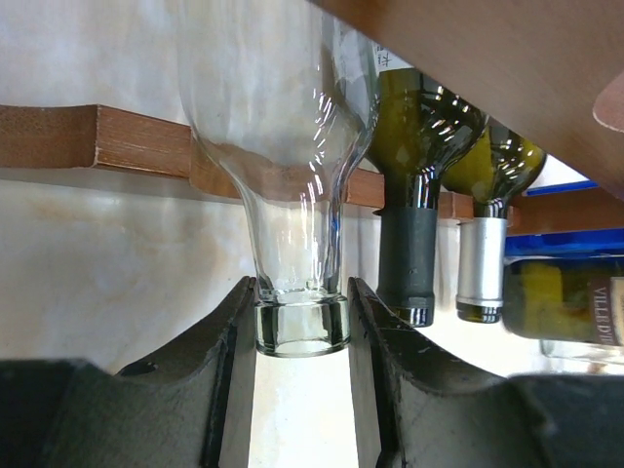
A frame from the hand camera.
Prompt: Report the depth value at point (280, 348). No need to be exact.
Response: 5 in

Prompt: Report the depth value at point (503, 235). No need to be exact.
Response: 11 in

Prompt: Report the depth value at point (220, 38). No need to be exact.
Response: 4 in

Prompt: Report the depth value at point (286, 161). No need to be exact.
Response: 5 in

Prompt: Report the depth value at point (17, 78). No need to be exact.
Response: 5 in

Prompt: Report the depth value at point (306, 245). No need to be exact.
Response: 5 in

